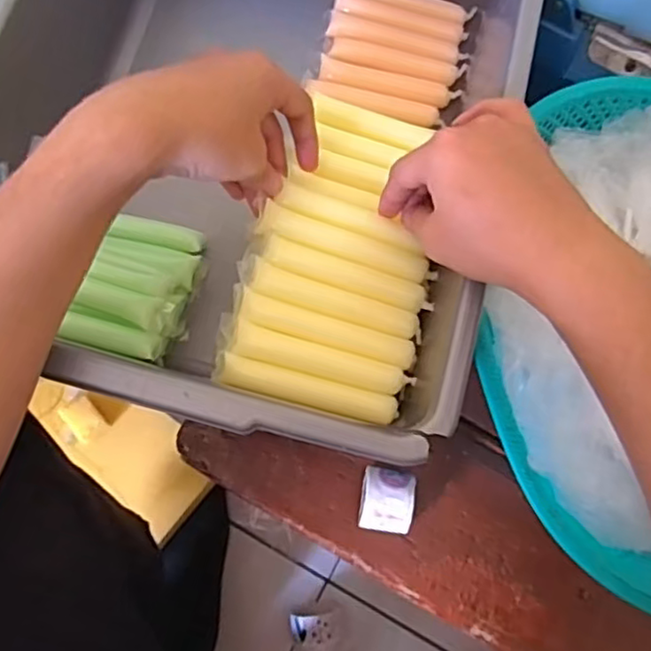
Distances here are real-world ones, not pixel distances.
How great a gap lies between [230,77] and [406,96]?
0.716 ft

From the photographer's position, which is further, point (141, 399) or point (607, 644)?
point (607, 644)

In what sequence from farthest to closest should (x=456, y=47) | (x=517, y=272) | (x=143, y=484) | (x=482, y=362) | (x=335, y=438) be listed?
(x=143, y=484)
(x=456, y=47)
(x=482, y=362)
(x=335, y=438)
(x=517, y=272)

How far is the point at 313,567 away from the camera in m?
0.70

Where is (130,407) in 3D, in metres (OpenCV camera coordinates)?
(-0.205, 0.086, 0.687)

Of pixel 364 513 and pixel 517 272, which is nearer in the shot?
pixel 517 272

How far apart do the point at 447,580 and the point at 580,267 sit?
0.801 ft

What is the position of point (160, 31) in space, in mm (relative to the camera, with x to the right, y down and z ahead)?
(-132, -235, 508)

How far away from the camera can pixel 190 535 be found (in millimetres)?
661

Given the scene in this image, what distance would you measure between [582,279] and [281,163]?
19.8 cm

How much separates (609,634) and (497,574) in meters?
0.08

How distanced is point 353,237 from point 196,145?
4.91 inches

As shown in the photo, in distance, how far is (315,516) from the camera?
434 millimetres

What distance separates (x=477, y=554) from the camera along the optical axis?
0.43 meters

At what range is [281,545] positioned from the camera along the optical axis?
0.69 meters

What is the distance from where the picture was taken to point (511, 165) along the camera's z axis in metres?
0.30

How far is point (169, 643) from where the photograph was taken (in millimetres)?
616

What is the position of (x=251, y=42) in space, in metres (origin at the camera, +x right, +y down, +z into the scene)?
(-0.065, -0.246, 0.553)

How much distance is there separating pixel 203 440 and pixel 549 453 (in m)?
0.22

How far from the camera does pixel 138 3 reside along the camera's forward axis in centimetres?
49.3

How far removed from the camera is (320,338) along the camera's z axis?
37.9 cm

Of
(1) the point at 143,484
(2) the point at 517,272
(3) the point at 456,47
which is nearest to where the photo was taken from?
(2) the point at 517,272
